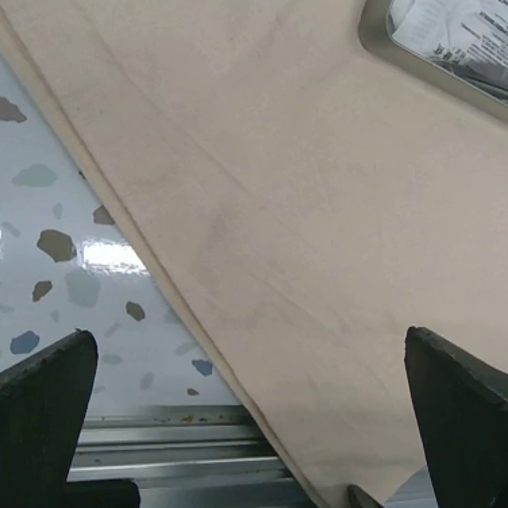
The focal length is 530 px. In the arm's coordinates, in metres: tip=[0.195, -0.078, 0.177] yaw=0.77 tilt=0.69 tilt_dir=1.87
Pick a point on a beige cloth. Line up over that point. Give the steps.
Beige cloth: pixel (285, 191)
Where the gripper would land: (157, 226)
Offset right in the image ≈ 0.078 m
Offset up in the image ≈ 0.017 m
Image right, in the arm's axes = (cos(yaw), sin(yaw)) = (cos(0.77), sin(0.77)) = (0.718, 0.696)
Image up, in the arm's axes = (-sin(yaw), cos(yaw)) = (-0.696, 0.718)
Move = offset right × image right + offset up × image up = 0.078 × (0.718, 0.696) + 0.017 × (-0.696, 0.718) = (0.044, 0.066) m
Goal = tip + move = (0.195, -0.078) + (0.044, 0.066) = (0.239, -0.012) m
Length of the move = √(0.044² + 0.066²) = 0.079 m
Lined up before moving (within 0.02 m)? 0.079 ≥ 0.02, so no
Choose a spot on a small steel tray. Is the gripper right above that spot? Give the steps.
Small steel tray: pixel (454, 85)
Where the gripper would land: (157, 226)
Offset right in the image ≈ 0.190 m
Offset up in the image ≈ 0.082 m
Image right, in the arm's axes = (cos(yaw), sin(yaw)) = (cos(0.77), sin(0.77)) = (0.718, 0.696)
Image up, in the arm's axes = (-sin(yaw), cos(yaw)) = (-0.696, 0.718)
Move = offset right × image right + offset up × image up = 0.190 × (0.718, 0.696) + 0.082 × (-0.696, 0.718) = (0.079, 0.191) m
Goal = tip + move = (0.195, -0.078) + (0.079, 0.191) = (0.274, 0.113) m
Length of the move = √(0.079² + 0.191²) = 0.207 m
Lined up (within 0.02 m)? 0.207 ≥ 0.02, so no
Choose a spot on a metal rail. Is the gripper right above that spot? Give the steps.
Metal rail: pixel (179, 454)
Where the gripper would land: (157, 226)
Offset right in the image ≈ 0.007 m
Offset up in the image ≈ -0.152 m
Image right, in the arm's axes = (cos(yaw), sin(yaw)) = (cos(0.77), sin(0.77)) = (0.718, 0.696)
Image up, in the arm's axes = (-sin(yaw), cos(yaw)) = (-0.696, 0.718)
Move = offset right × image right + offset up × image up = 0.007 × (0.718, 0.696) + (-0.152) × (-0.696, 0.718) = (0.111, -0.104) m
Goal = tip + move = (0.195, -0.078) + (0.111, -0.104) = (0.306, -0.182) m
Length of the move = √(0.111² + (-0.104)²) = 0.152 m
Lined up (within 0.02 m)? 0.152 ≥ 0.02, so no
